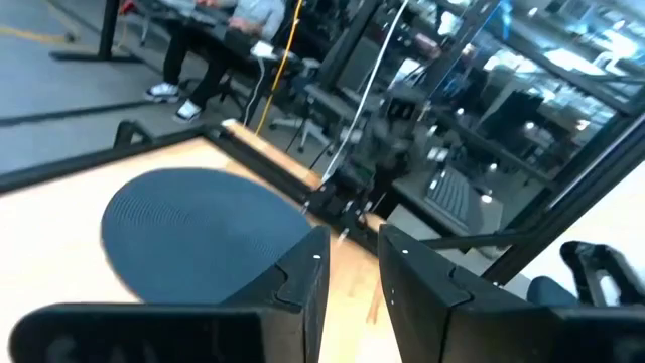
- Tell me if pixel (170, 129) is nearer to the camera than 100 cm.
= No.
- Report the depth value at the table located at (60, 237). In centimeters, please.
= 43
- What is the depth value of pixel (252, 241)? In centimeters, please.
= 59
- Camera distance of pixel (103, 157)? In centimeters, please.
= 58
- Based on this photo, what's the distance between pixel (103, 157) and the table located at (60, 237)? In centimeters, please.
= 19
